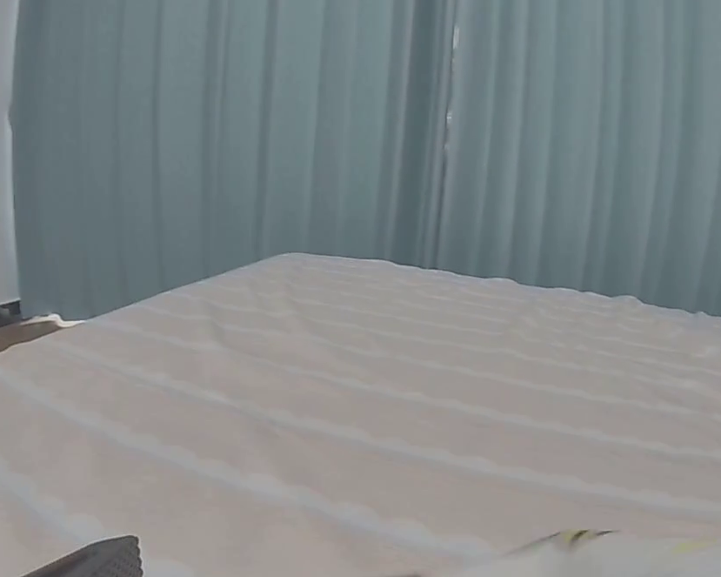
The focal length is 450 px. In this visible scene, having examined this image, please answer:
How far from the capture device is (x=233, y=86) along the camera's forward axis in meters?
1.284

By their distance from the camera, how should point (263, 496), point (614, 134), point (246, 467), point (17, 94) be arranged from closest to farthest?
point (263, 496) → point (246, 467) → point (614, 134) → point (17, 94)

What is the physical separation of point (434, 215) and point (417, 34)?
0.502 m

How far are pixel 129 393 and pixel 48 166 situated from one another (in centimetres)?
164.6

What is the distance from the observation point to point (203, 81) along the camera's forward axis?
130.1 centimetres

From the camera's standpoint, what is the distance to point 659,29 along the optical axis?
99.4 centimetres

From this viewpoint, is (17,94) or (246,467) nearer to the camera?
(246,467)

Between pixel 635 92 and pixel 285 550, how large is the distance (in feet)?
4.324

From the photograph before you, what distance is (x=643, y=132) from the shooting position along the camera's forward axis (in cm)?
105.8

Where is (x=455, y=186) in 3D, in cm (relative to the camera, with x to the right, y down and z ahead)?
(25.6, -27.6, 119.7)

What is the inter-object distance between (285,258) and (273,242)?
36.2 centimetres

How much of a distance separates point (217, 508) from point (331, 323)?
13.76 inches

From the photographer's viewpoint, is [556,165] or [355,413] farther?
[556,165]

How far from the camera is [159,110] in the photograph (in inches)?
53.24

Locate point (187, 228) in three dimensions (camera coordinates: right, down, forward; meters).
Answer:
(-0.562, -0.200, 1.408)

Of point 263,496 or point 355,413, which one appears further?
point 355,413

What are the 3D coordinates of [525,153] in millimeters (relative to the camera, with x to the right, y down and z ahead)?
(437, -360, 1140)

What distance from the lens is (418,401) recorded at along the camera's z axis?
355mm

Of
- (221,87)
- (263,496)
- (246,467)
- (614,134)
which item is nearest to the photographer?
(263,496)

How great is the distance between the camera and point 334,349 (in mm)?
458

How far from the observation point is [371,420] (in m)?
0.319

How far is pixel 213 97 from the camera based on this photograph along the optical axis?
130.4cm

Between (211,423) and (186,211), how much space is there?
4.086 ft
